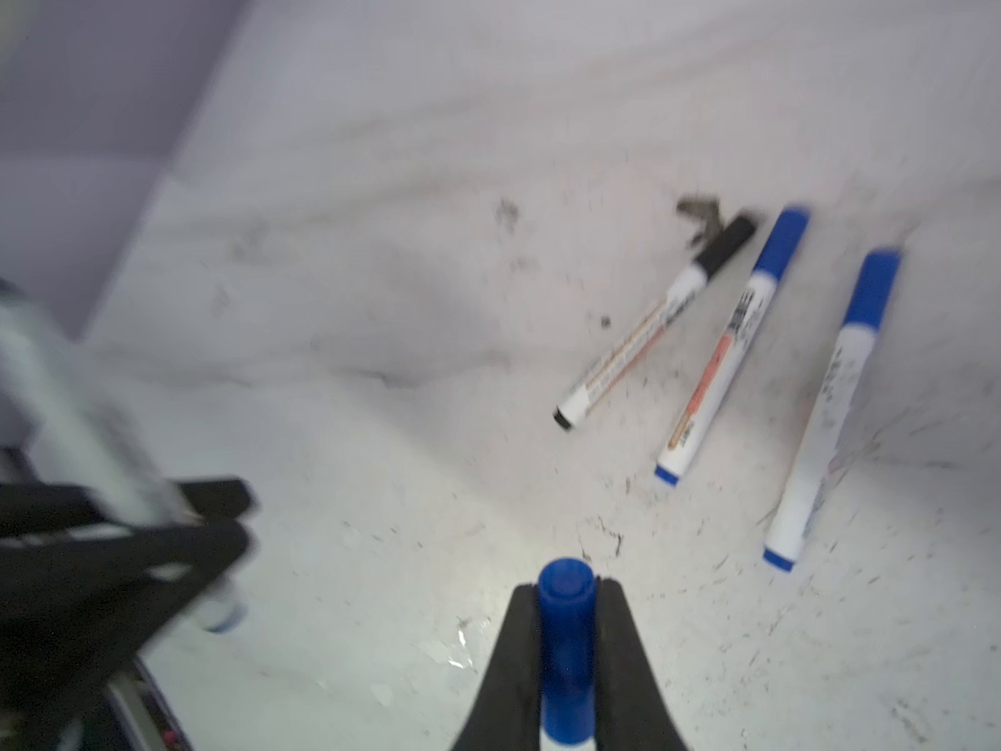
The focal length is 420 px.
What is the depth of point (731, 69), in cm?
23.8
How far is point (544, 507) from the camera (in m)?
0.229
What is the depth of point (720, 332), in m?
0.214
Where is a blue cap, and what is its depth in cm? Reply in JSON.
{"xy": [781, 246], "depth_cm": 20.1}
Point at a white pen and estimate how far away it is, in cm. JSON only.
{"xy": [864, 316], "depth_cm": 18.5}
